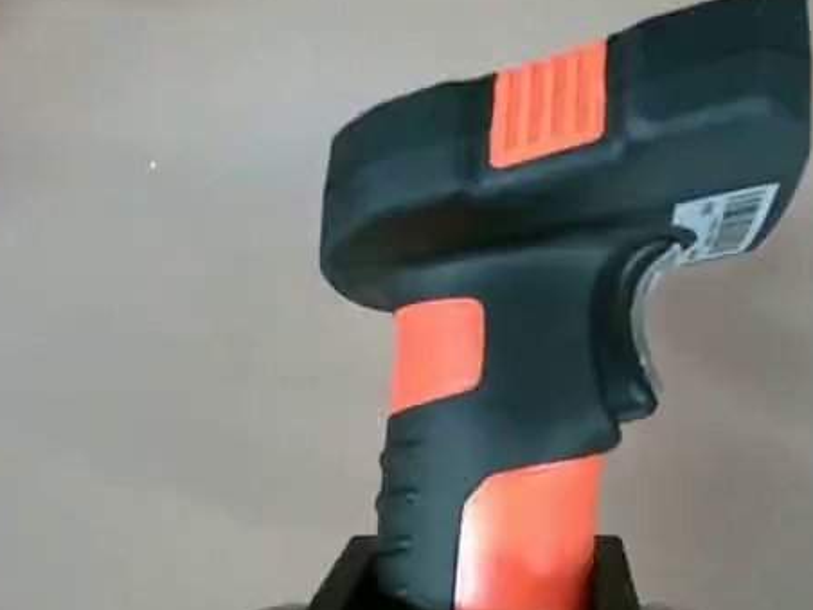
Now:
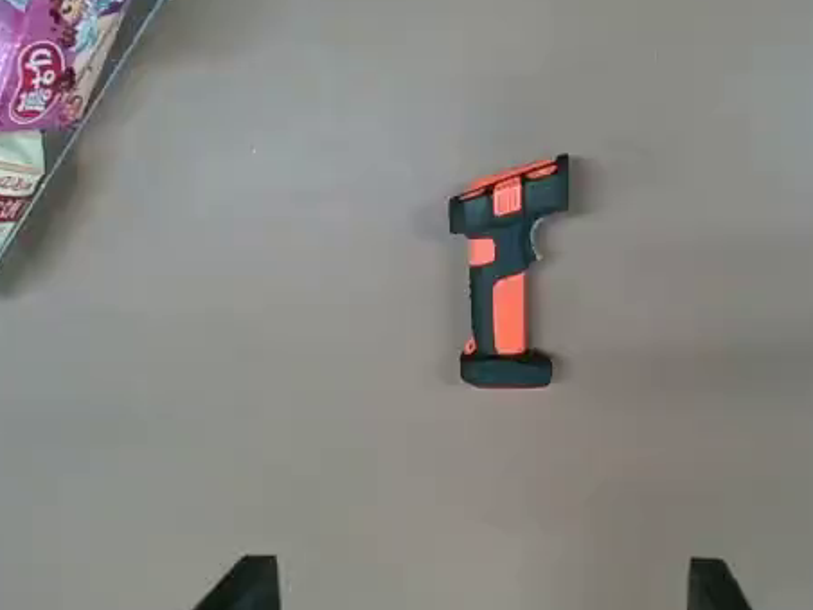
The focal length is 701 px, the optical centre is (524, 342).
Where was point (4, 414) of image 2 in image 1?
out of view
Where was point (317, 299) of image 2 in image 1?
[167, 437]
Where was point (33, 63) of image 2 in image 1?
out of view
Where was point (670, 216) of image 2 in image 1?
out of view
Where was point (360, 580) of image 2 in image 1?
out of view
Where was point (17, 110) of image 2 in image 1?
out of view
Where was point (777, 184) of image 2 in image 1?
out of view
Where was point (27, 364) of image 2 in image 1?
out of view
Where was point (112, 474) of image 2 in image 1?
out of view
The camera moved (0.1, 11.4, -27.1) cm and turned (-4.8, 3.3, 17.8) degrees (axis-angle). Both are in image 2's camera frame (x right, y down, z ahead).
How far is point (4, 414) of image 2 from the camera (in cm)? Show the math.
Match in image 1: out of view, so can't triangulate
Estimated depth ≈ 64.9 cm
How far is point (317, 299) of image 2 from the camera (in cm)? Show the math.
Match in image 1: (167, 437)
Lens distortion: small
Without the rotation = (167, 437) rotated by (4.8, -3.3, -17.8) degrees = (159, 493)
Shift in y = 493 - 299 = 194 px
Pixels from centre = 493 - 342 = 151 px
Depth = (focal length · move down - pixels from centre · move ahead) / shift = (701 · 11.4 - 151 · (-27.1)) / 194 = (7991.4 - (-4092.1)) / 194 = 12083.5 / 194 = 62.3 cm
